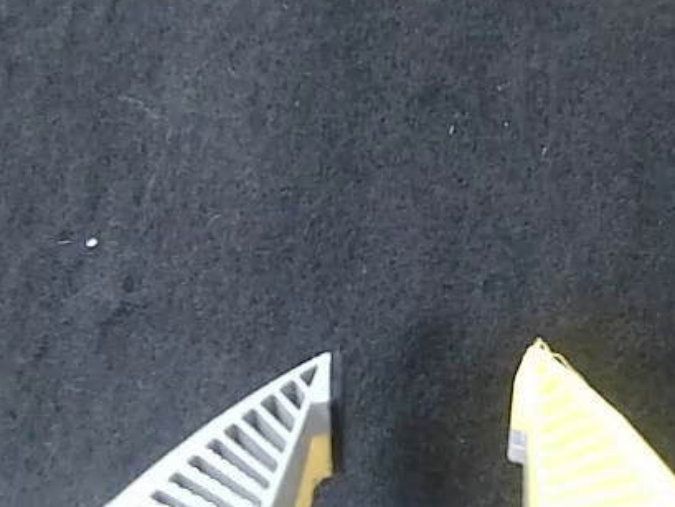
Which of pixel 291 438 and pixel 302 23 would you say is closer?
pixel 291 438

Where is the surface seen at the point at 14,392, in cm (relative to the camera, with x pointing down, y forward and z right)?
(2.9, 16.3, -6.8)

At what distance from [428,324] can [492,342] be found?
0.041ft

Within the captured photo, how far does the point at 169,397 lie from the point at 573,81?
10.0cm

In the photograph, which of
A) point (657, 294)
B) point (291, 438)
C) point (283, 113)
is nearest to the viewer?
point (291, 438)

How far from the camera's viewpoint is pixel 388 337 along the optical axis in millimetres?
142

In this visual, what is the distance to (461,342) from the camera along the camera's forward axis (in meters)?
0.139

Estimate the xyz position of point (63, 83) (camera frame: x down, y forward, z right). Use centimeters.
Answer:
(-3.7, 16.8, -6.0)

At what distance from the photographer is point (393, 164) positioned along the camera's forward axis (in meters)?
0.146

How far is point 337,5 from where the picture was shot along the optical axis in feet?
0.502

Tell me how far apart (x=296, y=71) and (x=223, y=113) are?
0.68 inches

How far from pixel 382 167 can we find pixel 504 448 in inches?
2.27

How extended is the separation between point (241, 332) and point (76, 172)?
0.051m

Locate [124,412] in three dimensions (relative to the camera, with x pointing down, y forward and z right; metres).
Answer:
(0.032, 0.156, -0.043)

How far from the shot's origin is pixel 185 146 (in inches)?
6.24

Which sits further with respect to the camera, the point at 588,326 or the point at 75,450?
the point at 75,450

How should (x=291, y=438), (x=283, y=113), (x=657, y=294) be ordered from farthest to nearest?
(x=283, y=113), (x=657, y=294), (x=291, y=438)

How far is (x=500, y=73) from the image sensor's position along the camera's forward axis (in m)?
0.143

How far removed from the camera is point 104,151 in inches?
6.44

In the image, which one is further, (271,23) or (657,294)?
(271,23)

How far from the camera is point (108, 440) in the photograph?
15.6 cm

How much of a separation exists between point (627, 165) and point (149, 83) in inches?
3.89

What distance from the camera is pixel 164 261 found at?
0.157 meters
